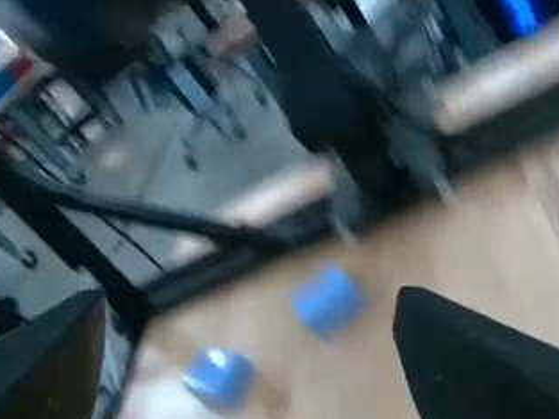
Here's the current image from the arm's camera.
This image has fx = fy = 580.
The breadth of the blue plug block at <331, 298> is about 0.059 m.
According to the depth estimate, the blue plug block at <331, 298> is 0.518 m from the camera.
